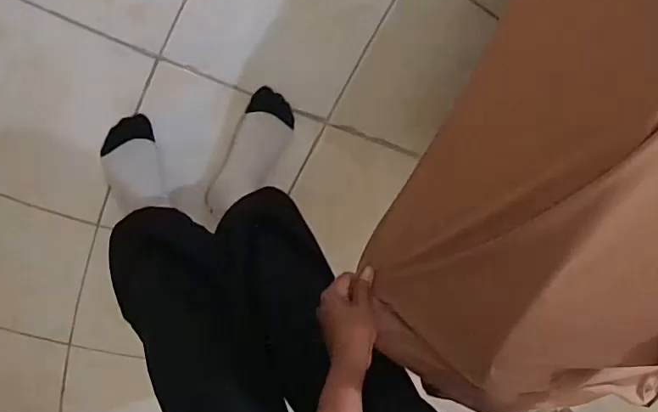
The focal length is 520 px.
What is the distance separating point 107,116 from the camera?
2.324ft

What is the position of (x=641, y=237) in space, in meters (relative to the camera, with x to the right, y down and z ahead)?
(0.267, 0.038, 0.398)

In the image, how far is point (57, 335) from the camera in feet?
2.928

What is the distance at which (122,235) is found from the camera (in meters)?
0.739

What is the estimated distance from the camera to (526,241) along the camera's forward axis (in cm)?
42.8

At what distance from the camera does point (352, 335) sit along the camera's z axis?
20.22 inches

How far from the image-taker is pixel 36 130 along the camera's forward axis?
0.696 m

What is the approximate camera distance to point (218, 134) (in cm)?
78.3

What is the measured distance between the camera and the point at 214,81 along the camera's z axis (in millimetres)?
747

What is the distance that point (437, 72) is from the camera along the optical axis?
0.928 meters
